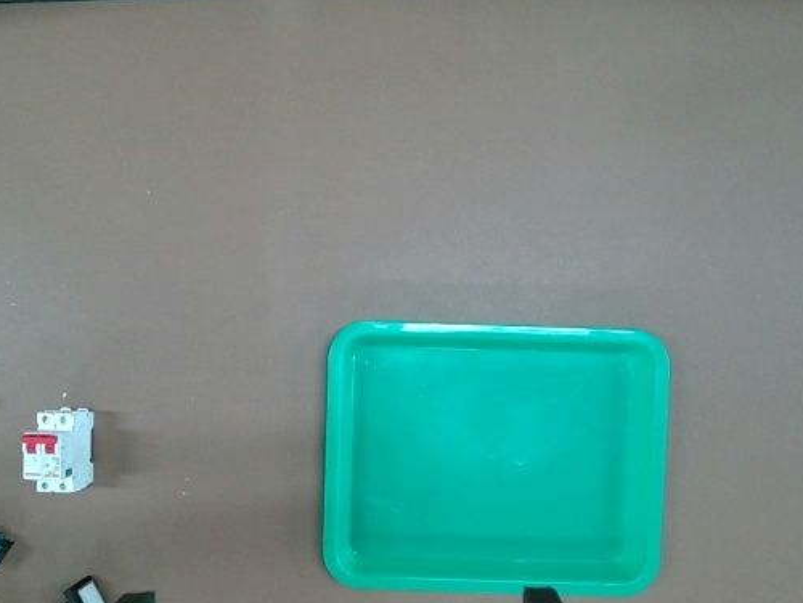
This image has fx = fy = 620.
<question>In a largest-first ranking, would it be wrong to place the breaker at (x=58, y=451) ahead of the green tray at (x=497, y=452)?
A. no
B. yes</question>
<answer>B. yes</answer>
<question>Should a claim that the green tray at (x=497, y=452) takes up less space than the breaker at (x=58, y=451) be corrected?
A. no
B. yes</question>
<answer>B. yes</answer>
